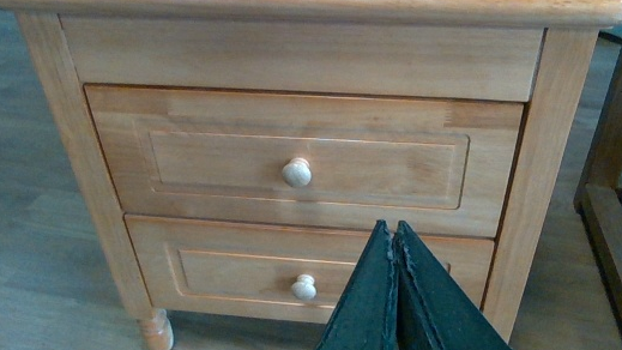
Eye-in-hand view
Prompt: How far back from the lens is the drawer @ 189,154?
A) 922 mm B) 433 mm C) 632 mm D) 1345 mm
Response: B

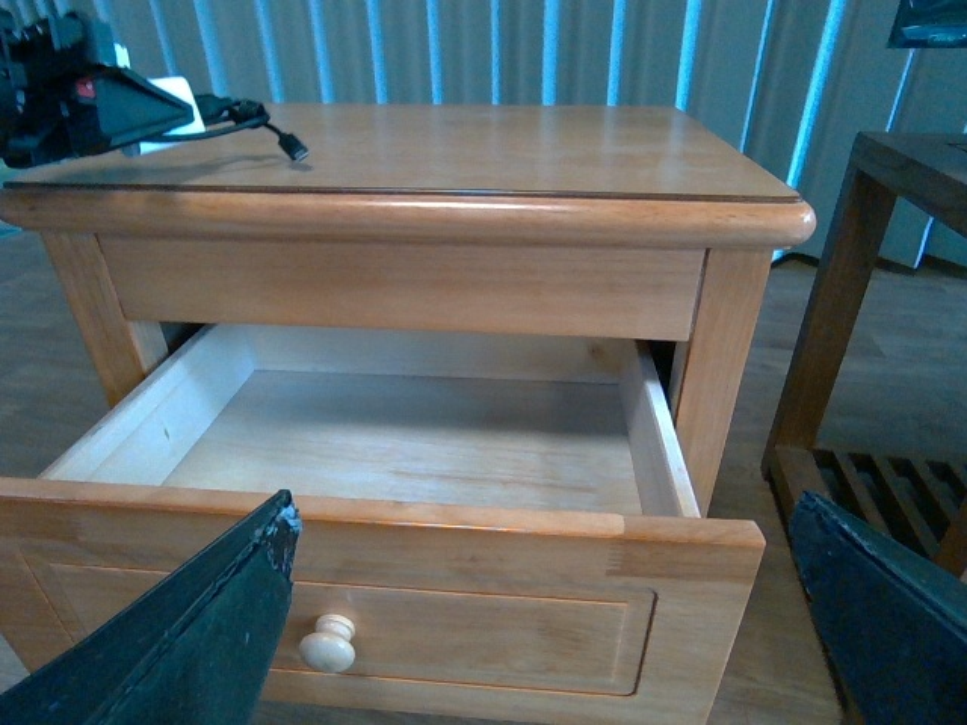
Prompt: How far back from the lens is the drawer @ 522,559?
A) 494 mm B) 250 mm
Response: B

